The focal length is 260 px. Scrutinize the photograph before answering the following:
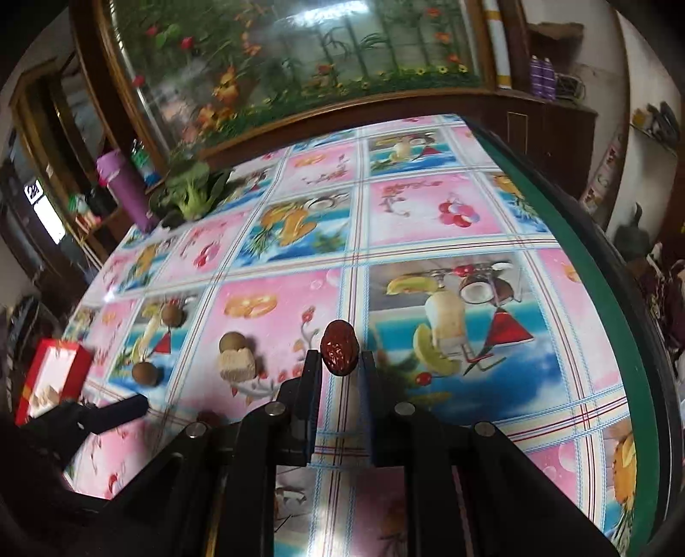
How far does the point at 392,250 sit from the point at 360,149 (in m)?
0.249

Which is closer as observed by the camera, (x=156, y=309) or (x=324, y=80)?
(x=156, y=309)

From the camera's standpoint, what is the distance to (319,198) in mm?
314

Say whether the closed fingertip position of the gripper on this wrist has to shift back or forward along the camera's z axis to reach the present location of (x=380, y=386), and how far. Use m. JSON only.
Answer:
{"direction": "back", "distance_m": 0.038}

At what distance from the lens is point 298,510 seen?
10.3 cm

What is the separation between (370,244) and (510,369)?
6.00 inches

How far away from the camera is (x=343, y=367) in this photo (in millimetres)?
118

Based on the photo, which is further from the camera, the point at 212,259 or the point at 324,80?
the point at 324,80

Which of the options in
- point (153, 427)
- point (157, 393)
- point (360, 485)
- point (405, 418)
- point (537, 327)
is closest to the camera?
point (405, 418)

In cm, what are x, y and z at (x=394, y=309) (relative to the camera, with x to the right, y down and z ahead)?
(3.7, 1.4, 17.6)

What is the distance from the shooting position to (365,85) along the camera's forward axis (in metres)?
0.921

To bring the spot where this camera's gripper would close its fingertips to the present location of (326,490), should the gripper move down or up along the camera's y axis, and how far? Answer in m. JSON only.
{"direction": "down", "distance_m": 0.068}

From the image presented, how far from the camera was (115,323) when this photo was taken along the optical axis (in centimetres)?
27.1

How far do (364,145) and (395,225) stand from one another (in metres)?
0.224

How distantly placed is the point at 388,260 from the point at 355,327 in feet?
0.214

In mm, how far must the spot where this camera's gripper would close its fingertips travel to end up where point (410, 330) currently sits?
56

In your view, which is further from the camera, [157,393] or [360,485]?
[157,393]

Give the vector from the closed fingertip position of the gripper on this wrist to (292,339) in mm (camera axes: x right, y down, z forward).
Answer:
(-34, -1, 52)

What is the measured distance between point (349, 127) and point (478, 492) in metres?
1.240

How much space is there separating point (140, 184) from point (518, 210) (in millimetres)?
681

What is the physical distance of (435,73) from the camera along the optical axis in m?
0.837

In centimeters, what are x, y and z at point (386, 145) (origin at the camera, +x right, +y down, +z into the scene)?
(7.4, -22.5, 36.4)

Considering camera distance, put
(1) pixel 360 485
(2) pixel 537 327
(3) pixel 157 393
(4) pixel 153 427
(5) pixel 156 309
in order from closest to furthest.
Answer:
(1) pixel 360 485, (2) pixel 537 327, (4) pixel 153 427, (3) pixel 157 393, (5) pixel 156 309

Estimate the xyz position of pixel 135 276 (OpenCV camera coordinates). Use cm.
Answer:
(-34.0, -2.3, 34.3)

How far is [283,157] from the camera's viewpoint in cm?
44.3

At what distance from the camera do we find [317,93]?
97.0cm

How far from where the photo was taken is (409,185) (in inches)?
11.08
